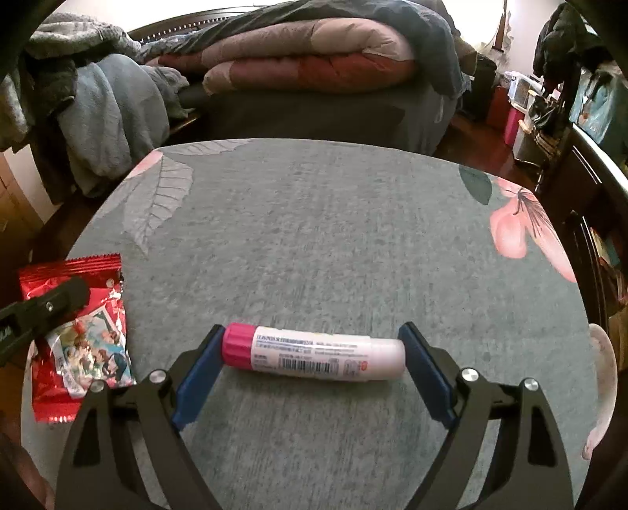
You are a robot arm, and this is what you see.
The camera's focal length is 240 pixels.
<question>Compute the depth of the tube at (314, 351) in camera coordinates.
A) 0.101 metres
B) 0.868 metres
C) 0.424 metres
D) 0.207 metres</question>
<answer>A</answer>
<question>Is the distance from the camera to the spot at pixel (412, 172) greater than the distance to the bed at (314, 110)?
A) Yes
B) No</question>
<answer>B</answer>
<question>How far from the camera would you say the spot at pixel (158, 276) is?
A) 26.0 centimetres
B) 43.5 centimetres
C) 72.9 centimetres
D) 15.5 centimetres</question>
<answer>D</answer>
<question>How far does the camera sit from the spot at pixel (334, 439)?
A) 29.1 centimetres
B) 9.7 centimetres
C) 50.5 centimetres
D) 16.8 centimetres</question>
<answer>B</answer>
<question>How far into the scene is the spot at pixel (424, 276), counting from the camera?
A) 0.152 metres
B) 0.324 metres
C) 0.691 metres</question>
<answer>A</answer>
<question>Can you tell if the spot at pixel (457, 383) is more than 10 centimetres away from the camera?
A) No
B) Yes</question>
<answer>A</answer>
